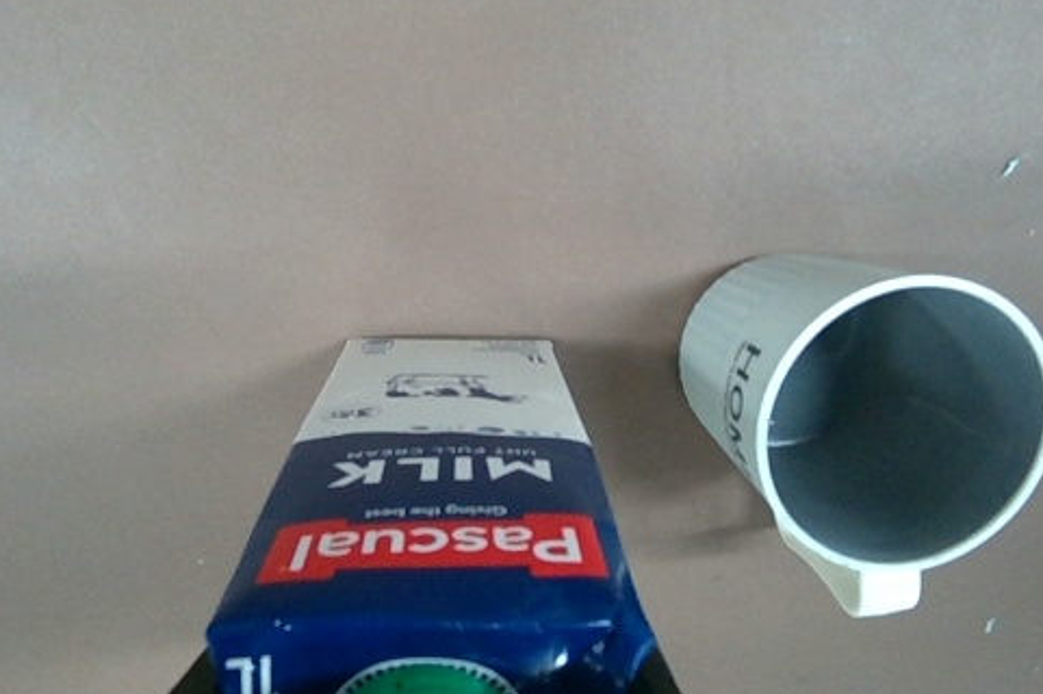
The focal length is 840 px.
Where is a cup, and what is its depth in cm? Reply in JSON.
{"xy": [896, 423], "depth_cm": 28.9}
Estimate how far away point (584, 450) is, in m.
0.192
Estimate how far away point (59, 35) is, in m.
0.285
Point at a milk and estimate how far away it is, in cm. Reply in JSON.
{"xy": [432, 554], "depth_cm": 13.8}
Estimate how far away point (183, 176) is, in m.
0.296
